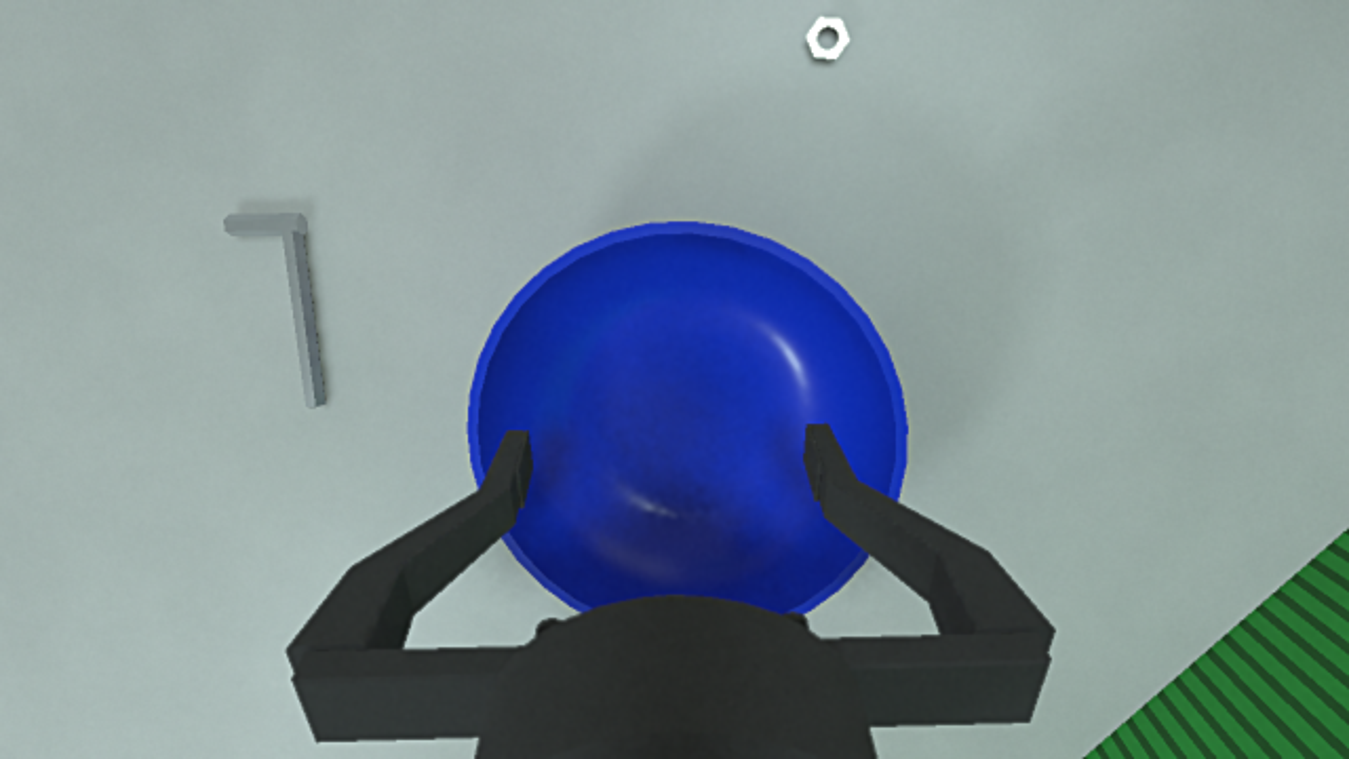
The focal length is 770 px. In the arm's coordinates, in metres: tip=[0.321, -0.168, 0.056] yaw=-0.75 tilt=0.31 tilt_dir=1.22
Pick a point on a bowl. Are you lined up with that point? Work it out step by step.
Bowl: at (686, 418)
Where the gripper would land: (691, 380)
Gap right in the picture ≈ -0.003 m
Gap up in the picture ≈ -0.012 m
Picture right, in the arm's axes = (cos(yaw), sin(yaw)) = (cos(-0.75), sin(-0.75)) = (0.732, -0.682)
Picture up, in the arm's axes = (-sin(yaw), cos(yaw)) = (0.682, 0.732)
Move = gap right × picture right + gap up × picture up = -0.003 × (0.732, -0.682) + (-0.012) × (0.682, 0.732) = (-0.010, -0.007) m
New position = tip + move = (0.321, -0.168) + (-0.010, -0.007) = (0.311, -0.175) m
Distance to move = √((-0.010)² + (-0.007)²) = 0.012 m
Lined up (within 0.02 m)? 0.012 < 0.02, so yes
